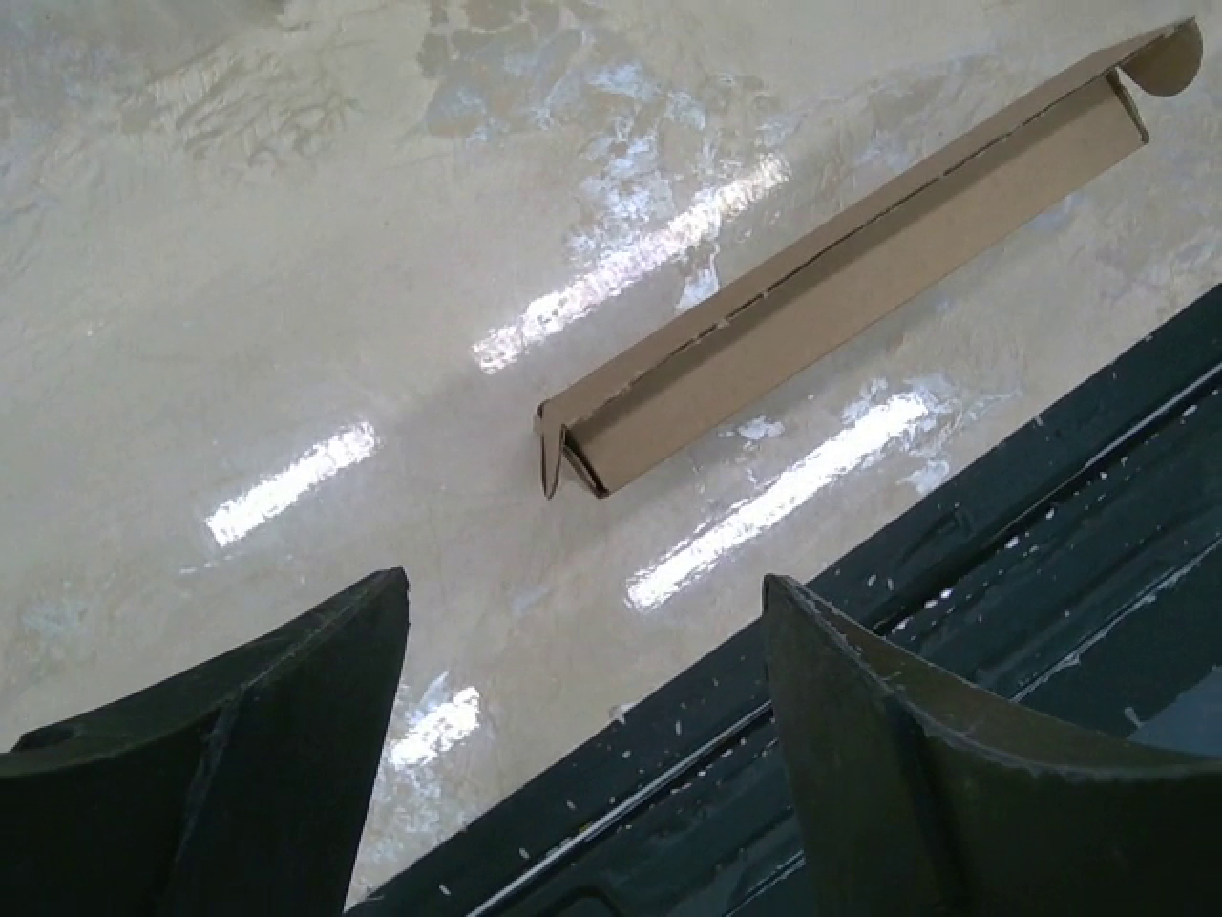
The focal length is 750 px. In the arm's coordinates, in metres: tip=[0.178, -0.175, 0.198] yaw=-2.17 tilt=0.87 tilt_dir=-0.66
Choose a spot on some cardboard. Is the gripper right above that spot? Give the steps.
Cardboard: pixel (812, 297)
Spot straight below the gripper: (564, 529)
Offset right in the picture: about 0.066 m
Offset up in the picture: about 0.073 m
Picture right, in the arm's axes = (cos(yaw), sin(yaw)) = (cos(-2.17), sin(-2.17)) = (-0.564, -0.826)
Picture up, in the arm's axes = (-sin(yaw), cos(yaw)) = (0.826, -0.564)
Move = offset right * picture right + offset up * picture up = 0.066 * (-0.564, -0.826) + 0.073 * (0.826, -0.564) = (0.023, -0.096) m
Target = tip + move = (0.178, -0.175) + (0.023, -0.096) = (0.201, -0.271) m
Length of the move = sqrt(0.023^2 + (-0.096)^2) = 0.099 m
Lined up (within 0.02 m)? 0.099 >= 0.02, so no
